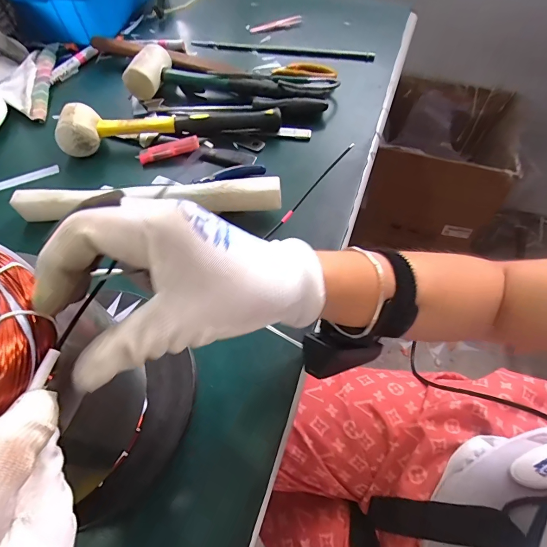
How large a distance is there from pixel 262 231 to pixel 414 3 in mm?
507

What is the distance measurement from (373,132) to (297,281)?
0.402 meters

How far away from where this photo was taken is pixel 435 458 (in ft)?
1.221

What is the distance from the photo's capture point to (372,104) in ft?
1.810

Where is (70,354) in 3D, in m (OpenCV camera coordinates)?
(-0.117, 0.046, 0.208)

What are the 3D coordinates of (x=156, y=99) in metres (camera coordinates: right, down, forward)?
(-0.174, -0.259, 0.538)

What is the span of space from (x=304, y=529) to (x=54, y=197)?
47.0cm

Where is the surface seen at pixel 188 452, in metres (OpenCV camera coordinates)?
(-0.069, 0.146, 0.295)

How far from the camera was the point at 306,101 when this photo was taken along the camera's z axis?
503mm

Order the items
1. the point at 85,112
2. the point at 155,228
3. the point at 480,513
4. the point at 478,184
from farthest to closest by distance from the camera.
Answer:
the point at 478,184 → the point at 85,112 → the point at 480,513 → the point at 155,228

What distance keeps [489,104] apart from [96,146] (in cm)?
112.8

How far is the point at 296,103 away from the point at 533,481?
1.624 ft

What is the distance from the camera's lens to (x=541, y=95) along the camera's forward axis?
1.037m

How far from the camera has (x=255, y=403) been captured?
0.314 metres

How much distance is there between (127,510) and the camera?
10.72 inches

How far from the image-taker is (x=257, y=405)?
1.030 ft

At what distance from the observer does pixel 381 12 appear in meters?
0.662

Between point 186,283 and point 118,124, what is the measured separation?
0.390m

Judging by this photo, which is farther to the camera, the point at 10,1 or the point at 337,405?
the point at 10,1

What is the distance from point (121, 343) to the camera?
16.6cm

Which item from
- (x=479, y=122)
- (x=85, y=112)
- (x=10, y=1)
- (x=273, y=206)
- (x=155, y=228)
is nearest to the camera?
(x=155, y=228)

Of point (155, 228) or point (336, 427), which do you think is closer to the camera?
point (155, 228)

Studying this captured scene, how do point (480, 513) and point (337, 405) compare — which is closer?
point (480, 513)
